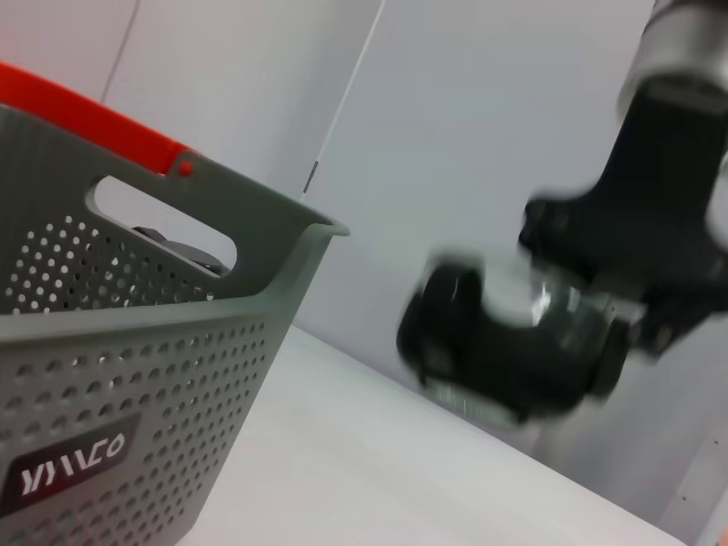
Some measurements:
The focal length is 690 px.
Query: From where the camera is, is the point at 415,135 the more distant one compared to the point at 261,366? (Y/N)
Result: Y
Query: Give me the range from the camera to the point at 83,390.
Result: It's 8.4 inches away.
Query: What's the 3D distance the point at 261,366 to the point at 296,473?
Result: They're about 7.3 inches apart.
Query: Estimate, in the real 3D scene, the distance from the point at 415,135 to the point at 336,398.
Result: The distance is about 13.4 inches.
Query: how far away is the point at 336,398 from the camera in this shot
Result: I'd say 27.1 inches.
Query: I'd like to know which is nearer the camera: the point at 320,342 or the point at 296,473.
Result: The nearer one is the point at 296,473.
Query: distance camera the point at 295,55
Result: Roughly 29.1 inches.
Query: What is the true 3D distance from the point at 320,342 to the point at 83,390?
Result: About 25.0 inches apart.
